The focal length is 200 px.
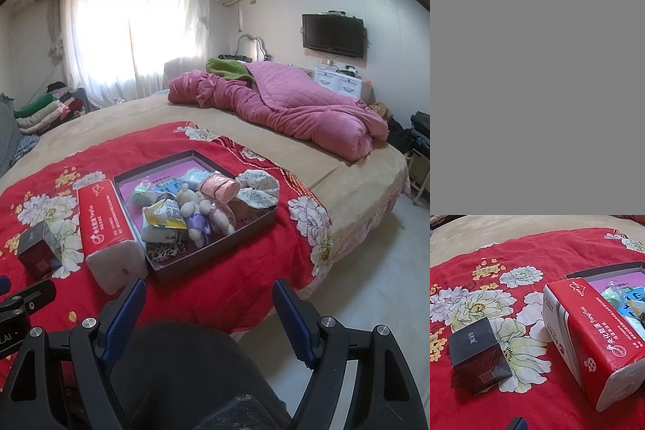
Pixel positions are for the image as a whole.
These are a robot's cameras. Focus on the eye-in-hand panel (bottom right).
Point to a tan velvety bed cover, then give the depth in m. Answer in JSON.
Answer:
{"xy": [535, 216], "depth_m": 1.055}

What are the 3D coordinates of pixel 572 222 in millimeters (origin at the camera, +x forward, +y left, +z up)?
(891, -137, 498)

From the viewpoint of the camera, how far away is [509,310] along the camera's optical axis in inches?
15.94

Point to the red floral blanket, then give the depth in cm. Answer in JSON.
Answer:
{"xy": [430, 405], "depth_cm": 27.6}

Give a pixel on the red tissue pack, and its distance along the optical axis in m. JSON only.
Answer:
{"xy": [593, 340], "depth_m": 0.212}

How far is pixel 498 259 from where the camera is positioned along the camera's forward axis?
0.604 metres

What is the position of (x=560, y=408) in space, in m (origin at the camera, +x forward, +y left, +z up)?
(0.243, -0.027, -0.112)

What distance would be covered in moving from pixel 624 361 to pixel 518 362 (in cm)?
17.9

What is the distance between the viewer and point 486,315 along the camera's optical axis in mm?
407

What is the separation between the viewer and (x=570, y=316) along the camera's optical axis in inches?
9.67

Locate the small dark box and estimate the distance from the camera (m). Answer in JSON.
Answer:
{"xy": [479, 356], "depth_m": 0.262}

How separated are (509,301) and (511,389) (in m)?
0.206

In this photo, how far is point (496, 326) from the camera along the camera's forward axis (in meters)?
0.376

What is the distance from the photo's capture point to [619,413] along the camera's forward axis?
22.9 cm

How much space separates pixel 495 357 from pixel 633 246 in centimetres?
57.6

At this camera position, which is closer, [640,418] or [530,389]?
[640,418]

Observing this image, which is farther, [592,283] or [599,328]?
[592,283]

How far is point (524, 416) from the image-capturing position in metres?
0.244

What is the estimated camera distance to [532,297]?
0.425m

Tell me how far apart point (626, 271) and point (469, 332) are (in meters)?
0.386

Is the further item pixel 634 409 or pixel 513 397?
pixel 513 397
